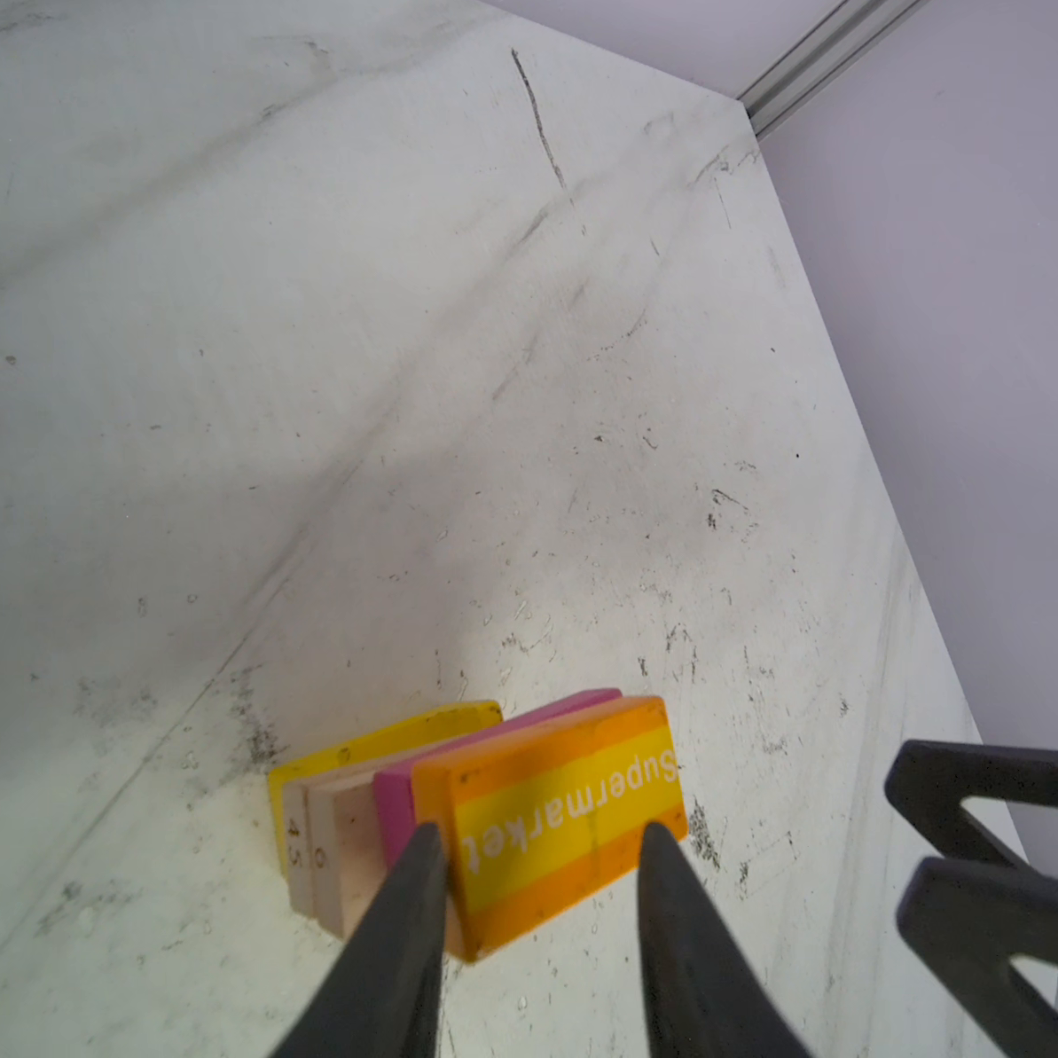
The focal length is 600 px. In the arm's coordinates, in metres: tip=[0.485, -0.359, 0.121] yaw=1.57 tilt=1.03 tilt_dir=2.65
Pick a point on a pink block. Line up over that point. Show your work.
Pink block: at (395, 797)
Spot straight below the gripper: (507, 859)
Offset right in the picture ~ -0.013 m
Offset up in the picture ~ 0.009 m
Picture right, in the arm's axes = (cos(yaw), sin(yaw)) = (cos(1.57), sin(1.57)) = (0.001, 1.000)
Picture up, in the arm's axes = (-sin(yaw), cos(yaw)) = (-1.000, 0.001)
Move = offset right * picture right + offset up * picture up = -0.013 * (0.001, 1.000) + 0.009 * (-1.000, 0.001) = (-0.009, -0.013) m
New position = tip + move = (0.485, -0.359) + (-0.009, -0.013) = (0.476, -0.372) m
Length of the move = sqrt((-0.009)**2 + (-0.013)**2) = 0.016 m
Lined up before the move (within 0.02 m)? 0.016 < 0.02, so yes
